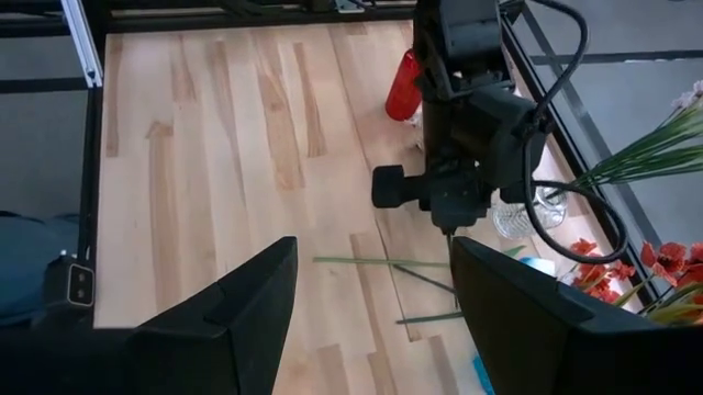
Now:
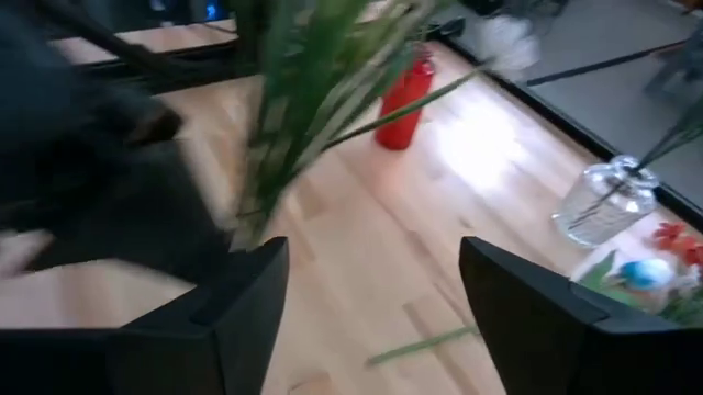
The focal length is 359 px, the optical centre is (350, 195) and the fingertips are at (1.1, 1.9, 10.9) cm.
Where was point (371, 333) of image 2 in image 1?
[322, 243]
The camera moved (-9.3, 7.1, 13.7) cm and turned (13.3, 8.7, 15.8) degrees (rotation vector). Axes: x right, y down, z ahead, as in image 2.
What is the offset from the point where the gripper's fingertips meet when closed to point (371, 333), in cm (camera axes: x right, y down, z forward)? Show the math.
Match in image 1: (322, 243)
Lens distortion: small
Corrected for the turn = (322, 243) rotated by (-13.3, -8.7, -15.8) degrees = (291, 348)
Parallax in x = 291 − 371 = -80 px
Pixels from centre = 291 − 350 = -59 px
Depth = (focal length × move right − pixels from centre × move ahead) / parallax = (359 × (-9.3) − (-59) × 13.7) / (-80) = (-3338.7 − (-808.3)) / (-80) = -2530.4 / (-80) = 31.6 cm
Right of the camera = (x − centre x) × depth / focal length = (371 − 350) × 31.6 / 359 = 1.8 cm
Down from the camera = (y − centre y) × depth / focal length = (333 − 195) × 31.6 / 359 = 12.1 cm
From the fingertips = (right, down, depth) − fingertips = (1.8, 12.1, 31.6) − (1.1, 1.9, 10.9) = (0.7, 10.2, 20.7) cm
Between the fingers? no
